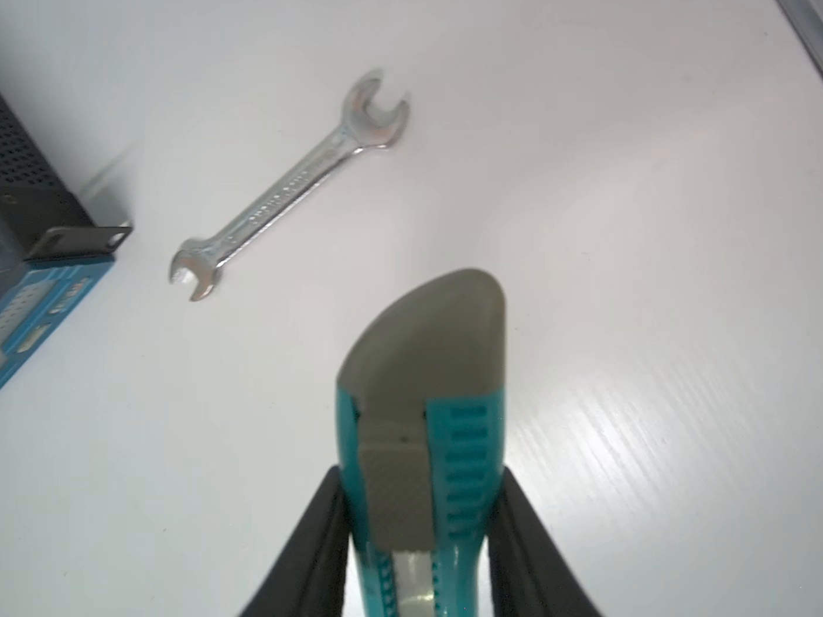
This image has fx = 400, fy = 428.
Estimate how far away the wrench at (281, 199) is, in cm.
20.4
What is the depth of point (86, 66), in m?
0.218
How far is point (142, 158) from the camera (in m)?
0.216
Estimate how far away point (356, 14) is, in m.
0.190
